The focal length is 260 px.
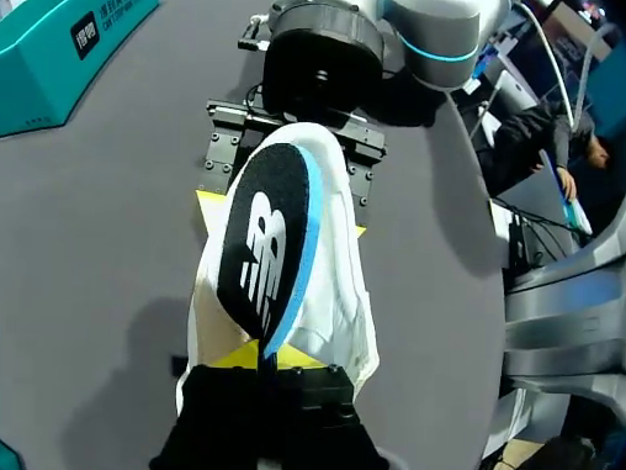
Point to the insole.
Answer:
(265, 241)

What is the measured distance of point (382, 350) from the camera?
222 millimetres

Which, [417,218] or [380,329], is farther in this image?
[417,218]

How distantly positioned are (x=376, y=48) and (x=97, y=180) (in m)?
0.257

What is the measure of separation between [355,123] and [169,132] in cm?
18.5

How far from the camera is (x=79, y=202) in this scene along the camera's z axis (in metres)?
0.173

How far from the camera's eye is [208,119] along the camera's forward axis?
0.243 m

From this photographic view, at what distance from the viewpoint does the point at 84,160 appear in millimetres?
185

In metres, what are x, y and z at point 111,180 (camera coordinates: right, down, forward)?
(-0.189, -0.055, 0.190)

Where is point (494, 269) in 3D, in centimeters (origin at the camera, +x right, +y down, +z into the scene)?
(26.6, 4.5, 30.9)

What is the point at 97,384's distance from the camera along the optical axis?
0.438 ft

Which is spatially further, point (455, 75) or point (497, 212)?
point (497, 212)

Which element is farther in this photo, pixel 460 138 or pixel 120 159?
pixel 460 138

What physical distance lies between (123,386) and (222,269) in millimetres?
151

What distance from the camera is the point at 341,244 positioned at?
13.7 cm

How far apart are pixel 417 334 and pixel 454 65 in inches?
11.54

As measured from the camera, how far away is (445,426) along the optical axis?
0.709 feet

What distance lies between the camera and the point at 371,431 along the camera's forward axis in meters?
0.193
